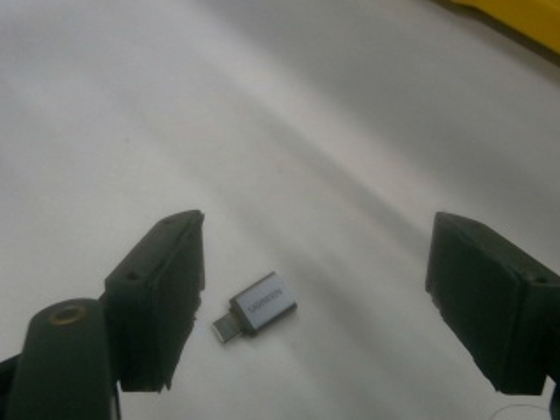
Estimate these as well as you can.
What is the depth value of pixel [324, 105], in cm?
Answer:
16.6 cm
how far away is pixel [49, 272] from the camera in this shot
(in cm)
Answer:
13.4 cm
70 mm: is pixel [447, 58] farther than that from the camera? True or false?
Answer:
true
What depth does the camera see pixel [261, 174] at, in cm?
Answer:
15.1 cm
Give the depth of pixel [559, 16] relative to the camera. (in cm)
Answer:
15.9 cm
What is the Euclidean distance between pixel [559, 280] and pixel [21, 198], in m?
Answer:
0.170 m
